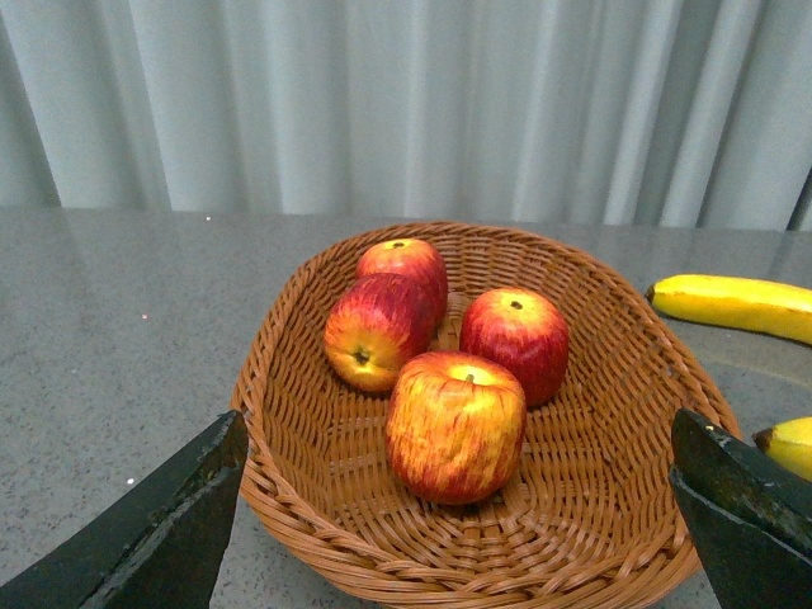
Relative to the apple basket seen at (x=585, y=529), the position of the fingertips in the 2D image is higher.
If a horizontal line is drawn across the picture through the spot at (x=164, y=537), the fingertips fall above it.
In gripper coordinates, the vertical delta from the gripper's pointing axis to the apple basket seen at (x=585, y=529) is 5.5 inches down.
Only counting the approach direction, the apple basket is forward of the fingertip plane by 3.1 inches.
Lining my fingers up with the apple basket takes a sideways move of 3.0 inches right.
